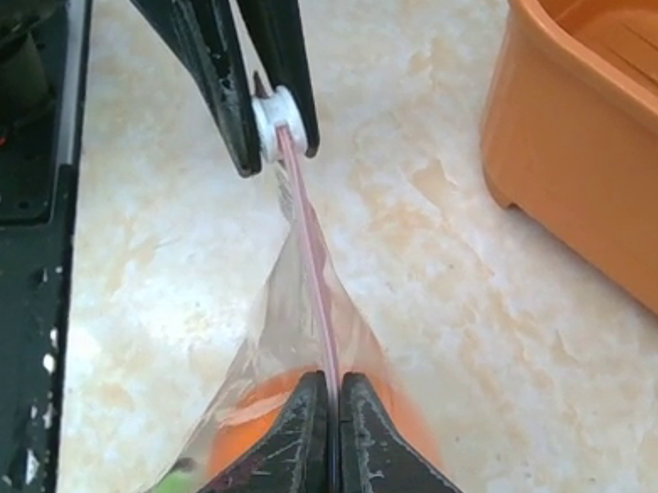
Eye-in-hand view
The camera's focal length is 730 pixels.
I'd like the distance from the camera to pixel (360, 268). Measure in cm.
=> 47.9
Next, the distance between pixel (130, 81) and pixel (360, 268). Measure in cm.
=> 22.8
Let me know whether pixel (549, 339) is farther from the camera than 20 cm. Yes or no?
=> Yes
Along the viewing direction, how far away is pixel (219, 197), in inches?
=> 19.8
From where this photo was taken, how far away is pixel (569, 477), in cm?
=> 41.3
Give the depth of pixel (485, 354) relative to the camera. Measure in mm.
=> 450
